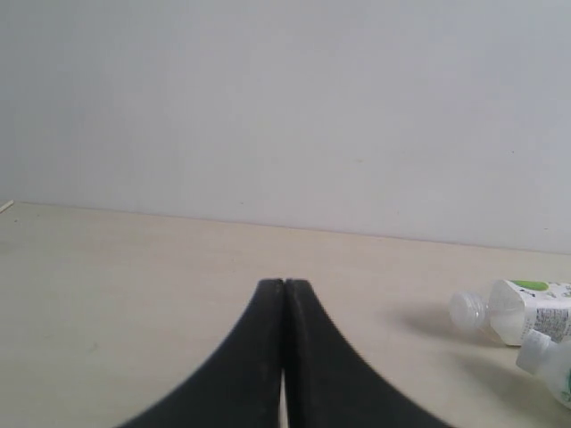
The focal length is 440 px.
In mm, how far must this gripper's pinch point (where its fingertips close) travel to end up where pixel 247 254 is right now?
510

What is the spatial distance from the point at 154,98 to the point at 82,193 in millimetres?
196

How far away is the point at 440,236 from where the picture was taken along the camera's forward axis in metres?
0.741

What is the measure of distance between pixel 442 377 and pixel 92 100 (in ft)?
1.859

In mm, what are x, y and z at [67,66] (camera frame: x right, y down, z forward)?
(-298, -176, 611)

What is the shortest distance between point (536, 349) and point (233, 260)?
363 millimetres

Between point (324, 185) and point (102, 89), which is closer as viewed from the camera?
point (102, 89)

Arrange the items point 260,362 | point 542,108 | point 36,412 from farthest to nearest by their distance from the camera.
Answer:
point 542,108 → point 36,412 → point 260,362

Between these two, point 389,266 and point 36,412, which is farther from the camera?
point 389,266

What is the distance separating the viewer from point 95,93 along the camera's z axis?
0.627 metres

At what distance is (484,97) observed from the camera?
648 mm

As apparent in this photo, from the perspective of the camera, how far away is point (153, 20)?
591 mm

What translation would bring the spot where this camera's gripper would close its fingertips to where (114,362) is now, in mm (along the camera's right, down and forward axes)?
(-157, 123, 288)

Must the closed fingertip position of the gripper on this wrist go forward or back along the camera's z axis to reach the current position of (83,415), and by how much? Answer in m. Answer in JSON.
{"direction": "forward", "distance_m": 0.231}

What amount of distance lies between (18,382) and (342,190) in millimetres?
484

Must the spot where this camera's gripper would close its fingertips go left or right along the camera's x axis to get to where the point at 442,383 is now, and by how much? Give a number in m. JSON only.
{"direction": "right", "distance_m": 0.152}

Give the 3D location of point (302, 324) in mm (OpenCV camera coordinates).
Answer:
(4, 27, 91)

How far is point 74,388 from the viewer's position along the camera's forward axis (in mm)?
375

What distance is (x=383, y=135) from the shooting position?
666 millimetres

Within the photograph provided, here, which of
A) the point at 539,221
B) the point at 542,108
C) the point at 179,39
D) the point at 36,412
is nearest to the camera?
the point at 36,412

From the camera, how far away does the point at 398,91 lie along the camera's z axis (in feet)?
2.098

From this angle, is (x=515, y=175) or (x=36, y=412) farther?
(x=515, y=175)

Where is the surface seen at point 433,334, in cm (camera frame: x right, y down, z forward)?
(16.9, 15.9, 50.0)

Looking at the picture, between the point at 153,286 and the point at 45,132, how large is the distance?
30.4 centimetres

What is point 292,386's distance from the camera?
0.301 ft

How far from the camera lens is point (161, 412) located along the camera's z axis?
0.061 m

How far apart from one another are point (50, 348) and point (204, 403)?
42.3 cm
